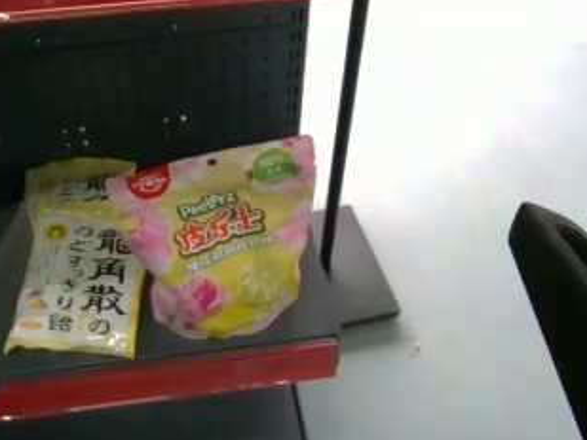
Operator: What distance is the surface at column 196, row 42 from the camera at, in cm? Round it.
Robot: 69
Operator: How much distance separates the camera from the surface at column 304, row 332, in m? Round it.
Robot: 0.63
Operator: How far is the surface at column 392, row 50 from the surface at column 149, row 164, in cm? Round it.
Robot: 112
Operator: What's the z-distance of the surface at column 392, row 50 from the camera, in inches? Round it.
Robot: 69
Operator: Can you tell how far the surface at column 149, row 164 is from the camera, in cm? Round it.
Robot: 81
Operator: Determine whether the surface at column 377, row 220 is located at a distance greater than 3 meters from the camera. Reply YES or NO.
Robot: NO.
